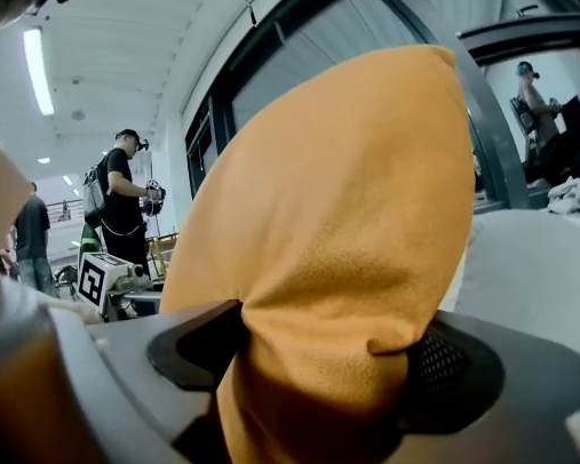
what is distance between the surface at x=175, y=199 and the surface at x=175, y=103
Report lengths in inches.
54 inches
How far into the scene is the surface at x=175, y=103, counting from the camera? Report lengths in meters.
1.88 meters
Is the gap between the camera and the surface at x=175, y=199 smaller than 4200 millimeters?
yes
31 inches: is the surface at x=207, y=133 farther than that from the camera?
yes
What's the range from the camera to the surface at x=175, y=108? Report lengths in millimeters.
1952 millimeters
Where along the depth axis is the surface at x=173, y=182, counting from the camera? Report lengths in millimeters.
1975 millimeters
